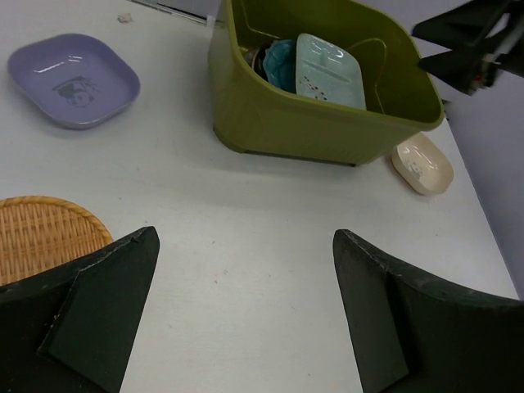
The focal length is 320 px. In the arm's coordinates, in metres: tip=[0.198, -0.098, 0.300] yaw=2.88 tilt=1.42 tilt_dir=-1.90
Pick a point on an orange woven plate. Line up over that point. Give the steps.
Orange woven plate: at (41, 233)
Spot straight below the gripper: (149, 322)
Offset right in the picture ≈ -0.136 m
Offset up in the picture ≈ 0.082 m
Picture right, in the arm's axes = (cos(yaw), sin(yaw)) = (cos(2.88), sin(2.88)) = (-0.966, 0.259)
Picture up, in the arm's axes = (-sin(yaw), cos(yaw)) = (-0.259, -0.966)
Move = offset right × picture right + offset up × picture up = -0.136 × (-0.966, 0.259) + 0.082 × (-0.259, -0.966) = (0.110, -0.114) m
Target = tip + move = (0.198, -0.098) + (0.110, -0.114) = (0.308, -0.212) m
Length of the move = √(0.110² + (-0.114)²) = 0.158 m
Lined up already (within 0.02 m)? 0.158 ≥ 0.02, so no
